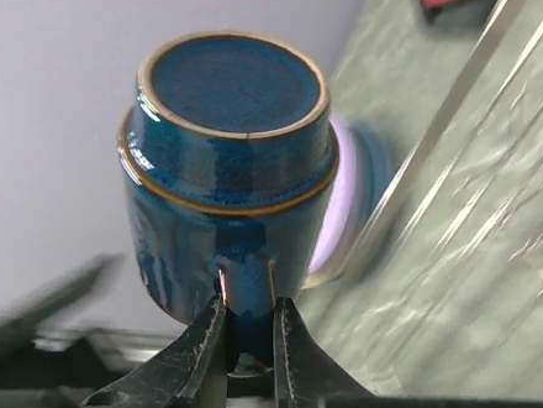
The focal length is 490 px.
[INFO] the mug longest dimension: 92 mm
[INFO] true width of the mug: 59 mm
[INFO] camera depth of the mug: 117 mm
